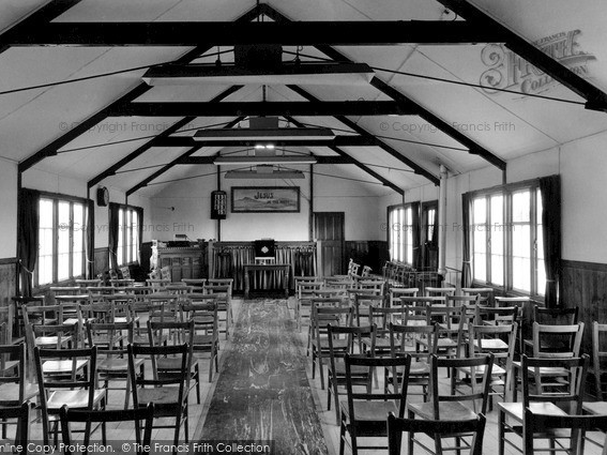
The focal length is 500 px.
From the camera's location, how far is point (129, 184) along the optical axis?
13.5 meters

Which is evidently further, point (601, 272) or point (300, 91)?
point (300, 91)

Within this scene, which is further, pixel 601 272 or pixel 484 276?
pixel 484 276

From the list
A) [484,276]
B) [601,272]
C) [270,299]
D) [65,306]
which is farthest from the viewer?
[270,299]

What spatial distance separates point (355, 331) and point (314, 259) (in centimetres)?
926

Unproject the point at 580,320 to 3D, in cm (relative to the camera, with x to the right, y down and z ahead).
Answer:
(350, 118, 626)

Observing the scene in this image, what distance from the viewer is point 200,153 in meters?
14.5

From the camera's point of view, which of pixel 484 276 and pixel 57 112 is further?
pixel 484 276

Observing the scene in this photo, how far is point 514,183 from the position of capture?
785 cm

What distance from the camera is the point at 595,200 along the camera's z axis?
5942 mm

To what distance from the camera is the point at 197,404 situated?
15.9ft

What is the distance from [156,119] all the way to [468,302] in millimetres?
6502

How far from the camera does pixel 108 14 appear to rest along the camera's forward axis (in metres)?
5.58

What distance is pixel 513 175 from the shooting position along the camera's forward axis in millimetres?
8052

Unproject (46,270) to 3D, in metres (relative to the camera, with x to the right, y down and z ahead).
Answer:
(-4.64, 0.77, 8.99)

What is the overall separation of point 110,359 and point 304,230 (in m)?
12.4

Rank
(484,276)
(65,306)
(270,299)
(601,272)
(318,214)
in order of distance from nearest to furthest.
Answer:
(601,272), (65,306), (484,276), (270,299), (318,214)

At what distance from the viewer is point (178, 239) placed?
1529cm

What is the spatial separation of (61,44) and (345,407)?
428cm

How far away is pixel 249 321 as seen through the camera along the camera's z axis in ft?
30.2

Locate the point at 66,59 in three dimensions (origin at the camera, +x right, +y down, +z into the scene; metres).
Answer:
(-2.78, -1.97, 5.85)

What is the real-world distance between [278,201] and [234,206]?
1.48 metres

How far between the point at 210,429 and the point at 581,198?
5.15 meters
